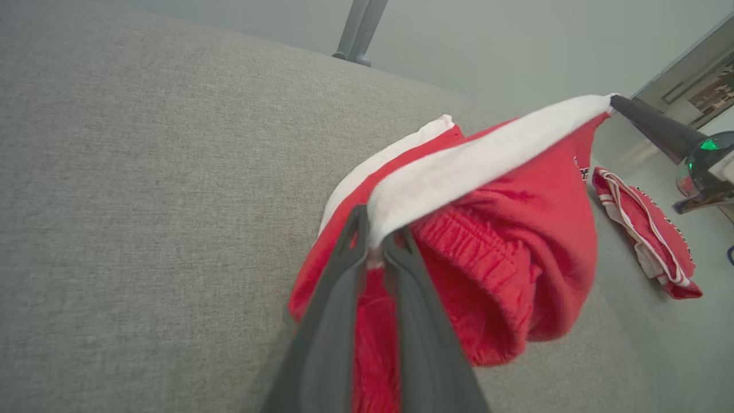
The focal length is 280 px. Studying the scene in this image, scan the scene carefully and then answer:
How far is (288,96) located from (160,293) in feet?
0.582

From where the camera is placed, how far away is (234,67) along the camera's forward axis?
0.771 feet

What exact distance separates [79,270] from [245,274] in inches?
2.80

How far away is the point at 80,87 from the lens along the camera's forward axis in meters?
0.167

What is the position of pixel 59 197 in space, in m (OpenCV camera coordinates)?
(-0.153, -0.001, 0.130)

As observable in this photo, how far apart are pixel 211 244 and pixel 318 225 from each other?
0.202ft

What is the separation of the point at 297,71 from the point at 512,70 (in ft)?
2.299

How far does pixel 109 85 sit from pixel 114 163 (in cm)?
6.9

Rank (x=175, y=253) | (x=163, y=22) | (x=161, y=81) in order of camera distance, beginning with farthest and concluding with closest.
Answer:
1. (x=163, y=22)
2. (x=161, y=81)
3. (x=175, y=253)

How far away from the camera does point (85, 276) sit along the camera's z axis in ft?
0.389

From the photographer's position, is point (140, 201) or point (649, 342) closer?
point (140, 201)

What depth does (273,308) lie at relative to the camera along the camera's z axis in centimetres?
14.5

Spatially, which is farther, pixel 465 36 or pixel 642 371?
pixel 465 36

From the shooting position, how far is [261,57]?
257mm

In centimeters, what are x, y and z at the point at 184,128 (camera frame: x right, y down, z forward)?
(-12.1, -4.6, 18.1)

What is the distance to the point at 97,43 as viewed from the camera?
19.2cm

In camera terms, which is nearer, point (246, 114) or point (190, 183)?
point (190, 183)

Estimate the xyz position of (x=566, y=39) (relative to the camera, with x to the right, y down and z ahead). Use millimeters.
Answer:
(508, -411, 699)

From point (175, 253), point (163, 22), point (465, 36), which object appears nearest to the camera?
point (175, 253)

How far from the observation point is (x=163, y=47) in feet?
0.708

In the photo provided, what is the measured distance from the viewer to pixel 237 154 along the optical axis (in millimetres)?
187

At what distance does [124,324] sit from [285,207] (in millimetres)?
96

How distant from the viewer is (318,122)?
0.782 ft
